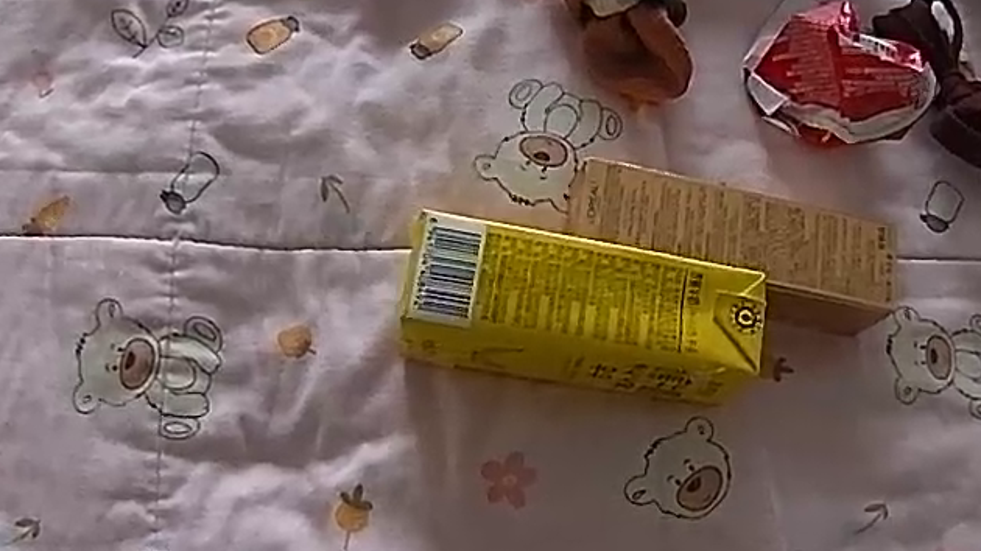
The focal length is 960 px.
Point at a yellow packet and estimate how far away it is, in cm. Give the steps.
Pixel: (495, 298)
Edge pixels: (404, 282), (760, 344)
Apparent size = √((760 - 404)² + (344 - 282)²) = 361 px
True size ≈ 11.9 cm
Distance = focal length · true size / apparent size = 960 · 11.9 / 361 = 31.6 cm
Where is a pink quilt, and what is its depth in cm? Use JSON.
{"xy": [38, 171], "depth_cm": 33.6}
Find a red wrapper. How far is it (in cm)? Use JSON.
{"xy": [824, 80], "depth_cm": 37.9}
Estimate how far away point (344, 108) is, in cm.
36.8
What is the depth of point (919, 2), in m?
0.421
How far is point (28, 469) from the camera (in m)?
0.298
